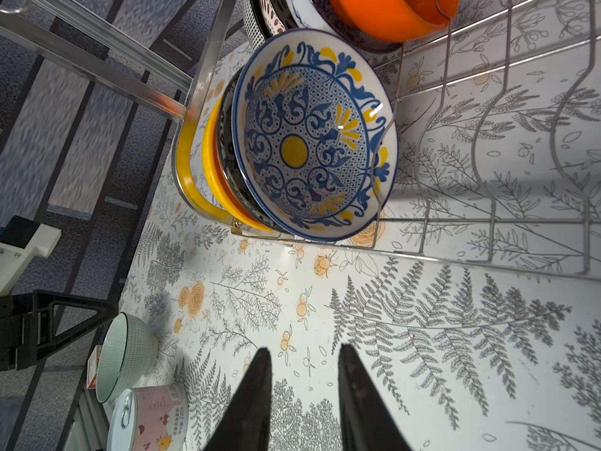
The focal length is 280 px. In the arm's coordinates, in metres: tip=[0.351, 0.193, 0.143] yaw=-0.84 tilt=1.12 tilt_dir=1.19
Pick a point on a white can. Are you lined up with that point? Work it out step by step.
White can: at (157, 420)
Where the gripper would land if lowered straight down: (443, 361)
Error right in the picture ≈ -0.315 m
Error up in the picture ≈ -0.060 m
Picture right, in the arm's axes = (cos(yaw), sin(yaw)) = (cos(-0.84), sin(-0.84)) = (0.667, -0.745)
Picture up, in the arm's axes = (-sin(yaw), cos(yaw)) = (0.745, 0.667)
Move = error right * picture right + error up * picture up = -0.315 * (0.667, -0.745) + (-0.060) * (0.745, 0.667) = (-0.255, 0.195) m
Goal = tip + move = (0.351, 0.193) + (-0.255, 0.195) = (0.096, 0.388) m
Distance to move = sqrt((-0.255)^2 + 0.195^2) = 0.321 m
Lined up (within 0.02 m)? 0.321 >= 0.02, so no
